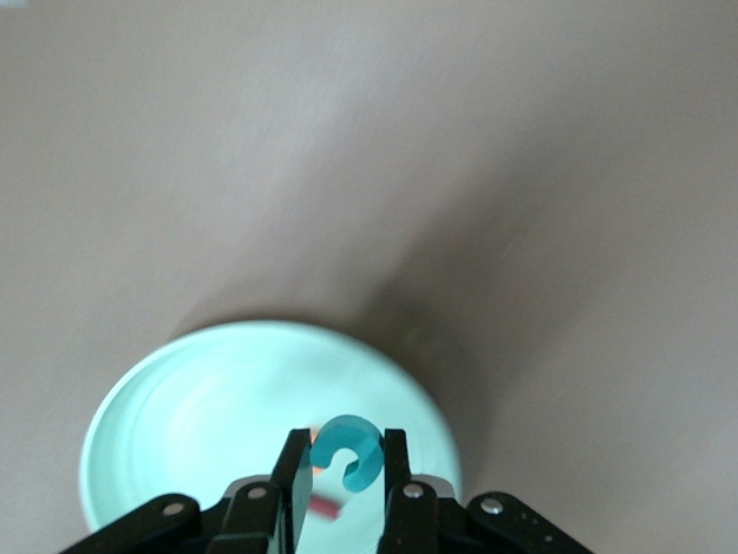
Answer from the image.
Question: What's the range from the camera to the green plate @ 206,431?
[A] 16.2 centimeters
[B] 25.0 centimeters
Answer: [B] 25.0 centimeters

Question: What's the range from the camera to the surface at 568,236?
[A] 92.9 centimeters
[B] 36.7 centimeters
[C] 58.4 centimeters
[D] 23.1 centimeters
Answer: [D] 23.1 centimeters

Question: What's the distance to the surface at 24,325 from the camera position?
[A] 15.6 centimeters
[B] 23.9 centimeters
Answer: [B] 23.9 centimeters

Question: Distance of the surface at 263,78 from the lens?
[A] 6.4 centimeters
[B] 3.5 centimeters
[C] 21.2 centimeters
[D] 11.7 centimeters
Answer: [C] 21.2 centimeters

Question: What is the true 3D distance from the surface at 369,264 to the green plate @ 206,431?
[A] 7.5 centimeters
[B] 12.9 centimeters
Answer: [B] 12.9 centimeters

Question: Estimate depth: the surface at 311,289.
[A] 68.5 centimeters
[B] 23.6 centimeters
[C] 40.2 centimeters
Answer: [B] 23.6 centimeters

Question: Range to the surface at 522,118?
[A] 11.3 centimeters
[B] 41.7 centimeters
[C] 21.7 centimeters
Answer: [C] 21.7 centimeters

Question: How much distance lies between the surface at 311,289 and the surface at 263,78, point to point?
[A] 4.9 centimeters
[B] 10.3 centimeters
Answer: [B] 10.3 centimeters

